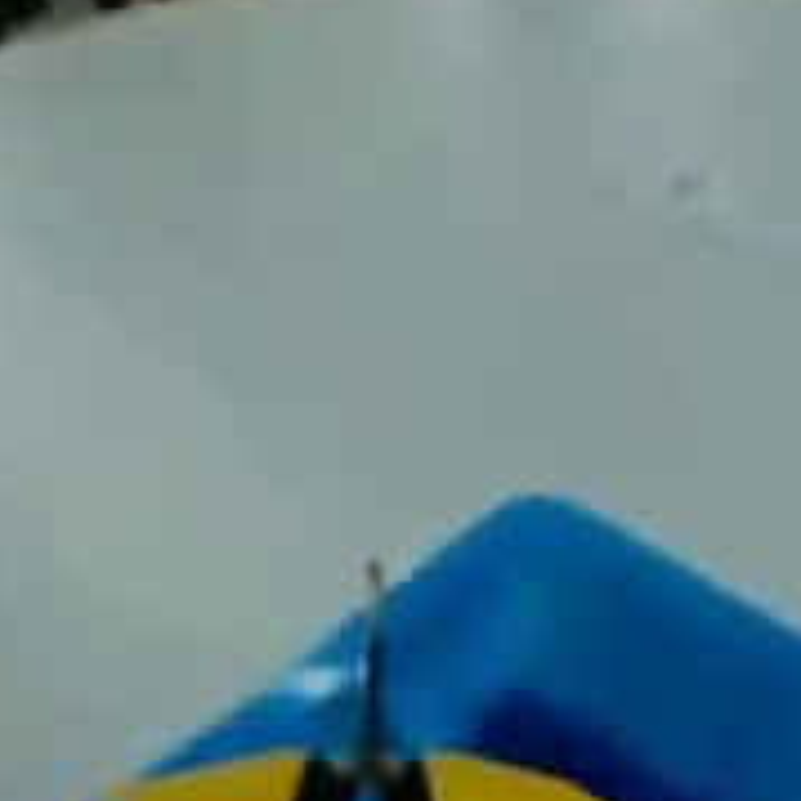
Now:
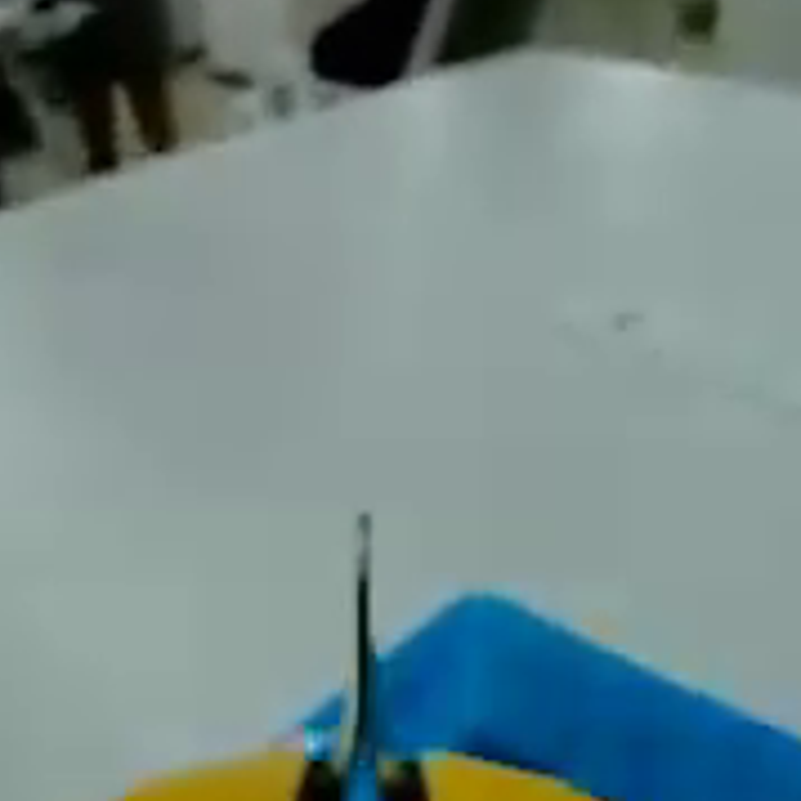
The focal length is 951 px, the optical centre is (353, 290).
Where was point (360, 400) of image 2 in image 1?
[383, 257]
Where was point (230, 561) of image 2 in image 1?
[221, 436]
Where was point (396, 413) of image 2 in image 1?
[424, 274]
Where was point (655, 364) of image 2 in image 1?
[720, 239]
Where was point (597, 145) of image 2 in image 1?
[644, 15]
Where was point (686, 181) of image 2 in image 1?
[742, 57]
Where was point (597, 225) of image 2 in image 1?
[648, 92]
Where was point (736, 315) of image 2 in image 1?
out of view
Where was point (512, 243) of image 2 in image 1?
[555, 103]
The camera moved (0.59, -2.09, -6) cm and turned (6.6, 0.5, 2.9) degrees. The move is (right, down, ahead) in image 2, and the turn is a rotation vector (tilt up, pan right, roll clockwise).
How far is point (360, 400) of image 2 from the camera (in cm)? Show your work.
In image 1: (383, 257)
Lens distortion: small
With the camera's turn undone = (383, 257) rotated by (-6.6, -0.5, -2.9) degrees = (376, 365)
Parallax in y = 365 - 400 = -35 px
Pixels from centre = 365 - 290 = 75 px
Depth = (focal length · move down - pixels from centre · move ahead) / parallax = (951 · (-2.09) - 75 · (-6)) / (-35) = (-1987.59 - (-450)) / (-35) = -1537.59 / (-35) = 43.9 cm
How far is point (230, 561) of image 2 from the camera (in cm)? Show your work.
In image 1: (221, 436)
Lens distortion: too large to triangulate
Estimated depth ≈ 33.7 cm
